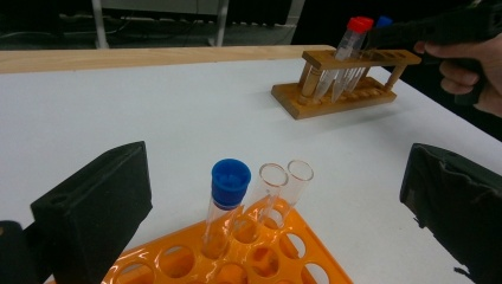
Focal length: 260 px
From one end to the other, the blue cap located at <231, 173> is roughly 21 mm.
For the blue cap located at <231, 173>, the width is 14 mm.
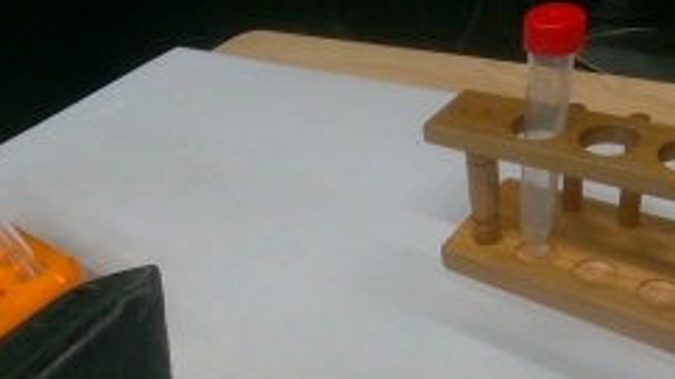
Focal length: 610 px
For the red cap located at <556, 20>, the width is 20 mm.
